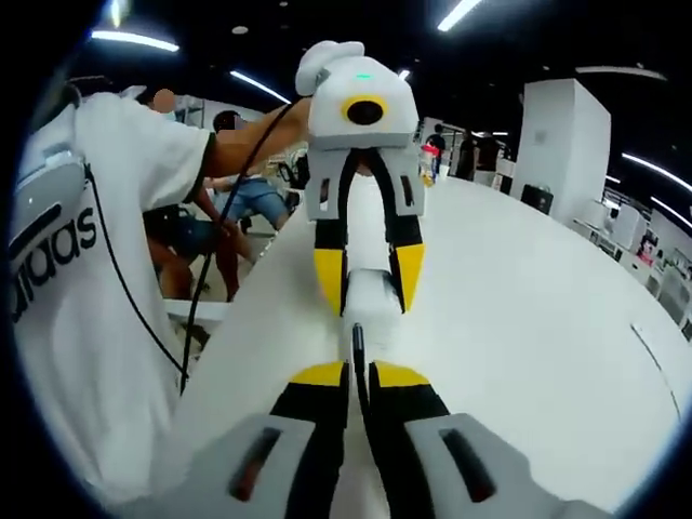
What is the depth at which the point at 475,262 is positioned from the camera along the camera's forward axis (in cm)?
29.9

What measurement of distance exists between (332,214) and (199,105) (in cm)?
546.5

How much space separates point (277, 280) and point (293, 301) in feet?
0.12

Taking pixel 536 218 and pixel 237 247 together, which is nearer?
pixel 536 218

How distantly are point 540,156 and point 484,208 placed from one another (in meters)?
2.73

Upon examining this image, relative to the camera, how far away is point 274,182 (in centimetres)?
150.0

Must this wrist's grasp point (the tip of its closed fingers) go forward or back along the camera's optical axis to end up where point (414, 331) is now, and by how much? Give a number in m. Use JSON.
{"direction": "forward", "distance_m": 0.045}

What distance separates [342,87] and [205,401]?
208 mm

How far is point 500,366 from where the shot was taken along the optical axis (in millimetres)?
140

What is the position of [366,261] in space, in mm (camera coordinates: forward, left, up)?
(267, -9, 4)

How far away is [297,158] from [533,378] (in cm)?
155.4

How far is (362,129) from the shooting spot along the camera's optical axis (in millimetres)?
126

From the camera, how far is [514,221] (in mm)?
611

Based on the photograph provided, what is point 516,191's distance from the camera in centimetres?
268.7

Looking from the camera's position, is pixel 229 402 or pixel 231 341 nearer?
pixel 229 402

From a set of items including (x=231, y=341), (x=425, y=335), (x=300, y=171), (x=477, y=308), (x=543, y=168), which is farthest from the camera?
(x=543, y=168)

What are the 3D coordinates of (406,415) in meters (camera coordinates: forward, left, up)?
(0.064, -0.016, -0.051)

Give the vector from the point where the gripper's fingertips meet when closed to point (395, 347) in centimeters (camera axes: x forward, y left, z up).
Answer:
(2.8, -1.5, -0.5)

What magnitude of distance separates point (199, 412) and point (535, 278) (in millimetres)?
417

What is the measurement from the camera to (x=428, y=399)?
71 mm

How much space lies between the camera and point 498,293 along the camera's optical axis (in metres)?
0.23

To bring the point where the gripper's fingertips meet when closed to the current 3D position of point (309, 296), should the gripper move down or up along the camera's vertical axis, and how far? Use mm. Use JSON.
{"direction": "up", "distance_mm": 27}

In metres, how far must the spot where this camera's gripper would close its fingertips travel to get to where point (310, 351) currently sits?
0.05

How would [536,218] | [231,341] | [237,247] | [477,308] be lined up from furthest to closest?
[237,247] → [536,218] → [477,308] → [231,341]

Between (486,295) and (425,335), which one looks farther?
(486,295)

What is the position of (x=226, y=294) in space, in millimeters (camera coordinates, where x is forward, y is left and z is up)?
(1223, 808, -184)

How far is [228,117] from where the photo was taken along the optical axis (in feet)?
4.42
